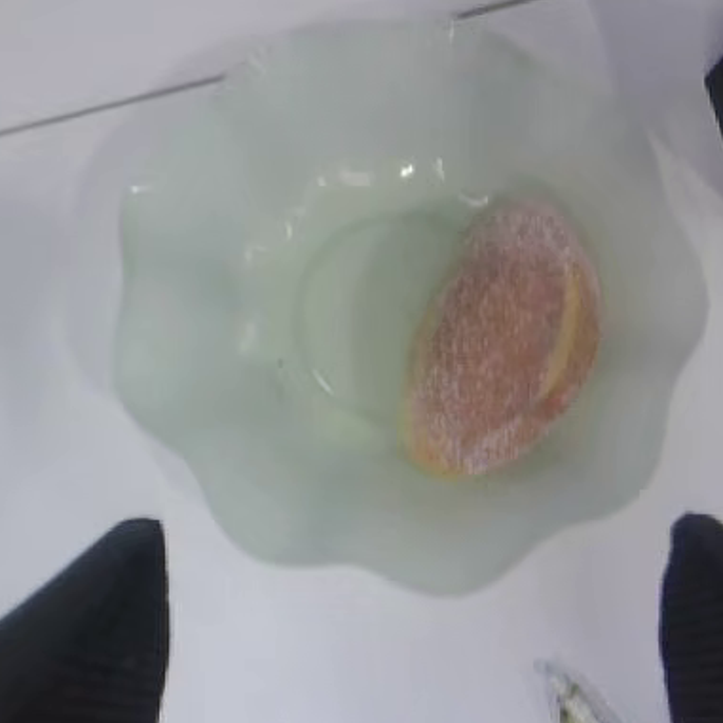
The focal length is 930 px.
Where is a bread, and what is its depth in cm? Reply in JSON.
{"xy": [507, 338], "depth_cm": 33.2}
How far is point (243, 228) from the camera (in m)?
0.382
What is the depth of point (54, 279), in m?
0.395
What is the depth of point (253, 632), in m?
0.375
